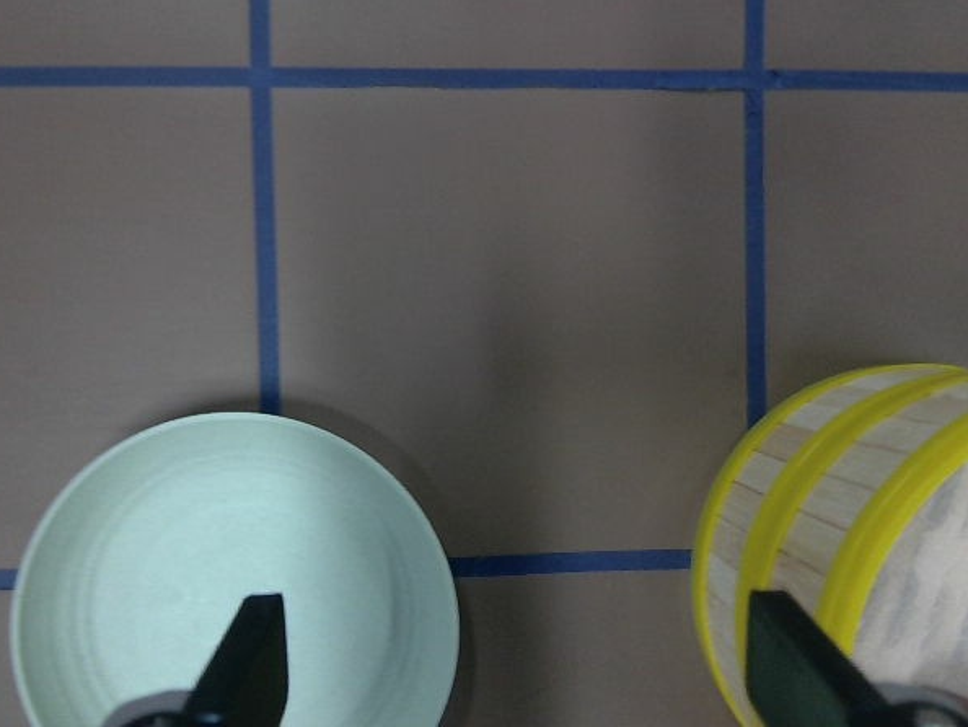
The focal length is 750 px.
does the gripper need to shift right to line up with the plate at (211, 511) no
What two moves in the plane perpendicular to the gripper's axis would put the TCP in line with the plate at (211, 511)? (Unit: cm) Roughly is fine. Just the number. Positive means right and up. -13, -5
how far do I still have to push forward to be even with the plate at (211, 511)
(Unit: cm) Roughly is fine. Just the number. 20
